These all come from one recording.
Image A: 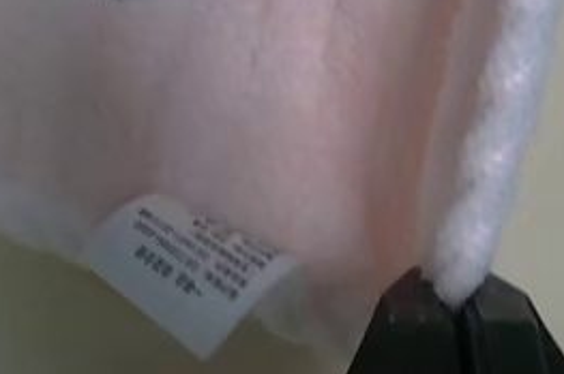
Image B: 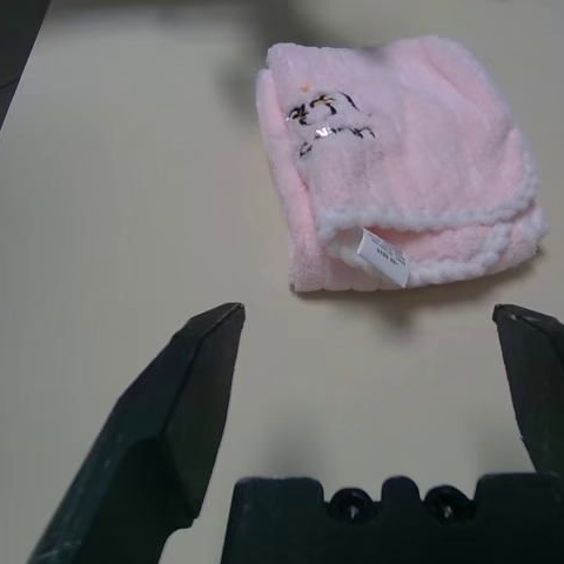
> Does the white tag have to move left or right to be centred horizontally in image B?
Left
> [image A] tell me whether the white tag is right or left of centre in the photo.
Left
